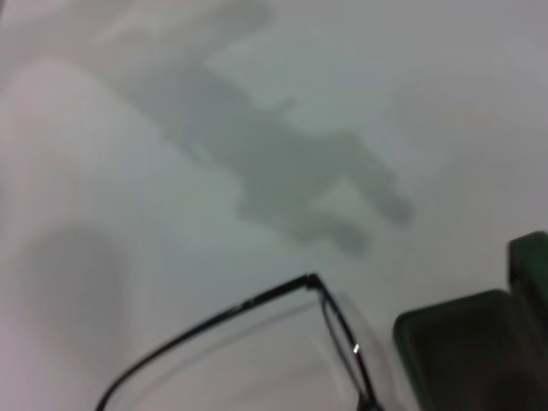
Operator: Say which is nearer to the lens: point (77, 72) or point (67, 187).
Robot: point (67, 187)
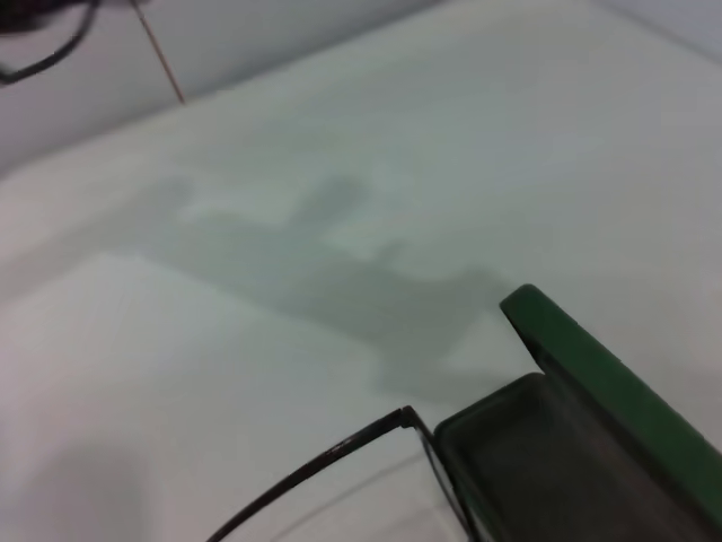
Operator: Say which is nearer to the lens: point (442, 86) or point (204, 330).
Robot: point (204, 330)
